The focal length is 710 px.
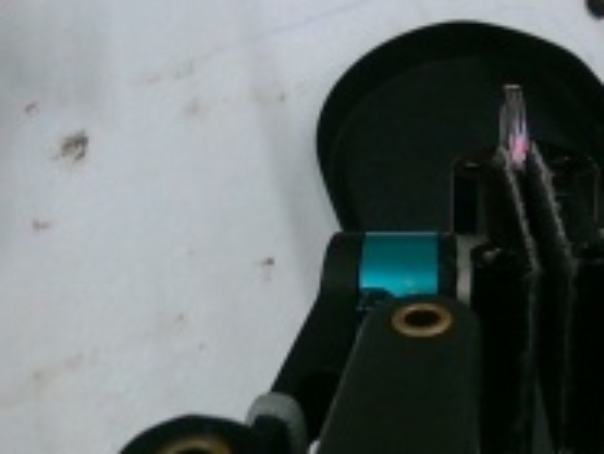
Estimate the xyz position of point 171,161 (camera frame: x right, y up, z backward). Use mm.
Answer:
(-72, 38, -427)

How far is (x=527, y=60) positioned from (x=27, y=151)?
30.1cm

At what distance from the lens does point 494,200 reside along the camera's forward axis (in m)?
0.10

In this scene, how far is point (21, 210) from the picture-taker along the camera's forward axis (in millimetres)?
433

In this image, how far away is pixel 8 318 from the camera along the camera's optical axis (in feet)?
1.30

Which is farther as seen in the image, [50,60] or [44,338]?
[50,60]

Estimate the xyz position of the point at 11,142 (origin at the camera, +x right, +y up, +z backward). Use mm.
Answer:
(-171, 52, -467)

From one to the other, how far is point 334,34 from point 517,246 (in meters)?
0.39

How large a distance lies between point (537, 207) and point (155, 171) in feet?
1.16

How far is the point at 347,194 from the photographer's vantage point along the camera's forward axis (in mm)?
381

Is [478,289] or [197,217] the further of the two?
[197,217]

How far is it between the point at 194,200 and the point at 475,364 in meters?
0.35

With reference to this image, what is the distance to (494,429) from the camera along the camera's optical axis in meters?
0.08

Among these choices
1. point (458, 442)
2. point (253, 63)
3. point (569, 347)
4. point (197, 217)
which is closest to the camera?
point (458, 442)

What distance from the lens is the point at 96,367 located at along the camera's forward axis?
36.6cm

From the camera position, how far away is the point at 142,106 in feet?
1.51

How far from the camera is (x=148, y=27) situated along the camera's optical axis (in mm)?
499

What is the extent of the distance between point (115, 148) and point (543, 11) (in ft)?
0.90

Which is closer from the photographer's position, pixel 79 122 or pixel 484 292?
pixel 484 292

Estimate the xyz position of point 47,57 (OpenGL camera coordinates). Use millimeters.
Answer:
(-165, 114, -506)

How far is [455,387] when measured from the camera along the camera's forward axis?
60 millimetres

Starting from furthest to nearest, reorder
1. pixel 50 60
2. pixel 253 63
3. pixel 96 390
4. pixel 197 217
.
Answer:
1. pixel 50 60
2. pixel 253 63
3. pixel 197 217
4. pixel 96 390

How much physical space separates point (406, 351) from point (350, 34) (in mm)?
408
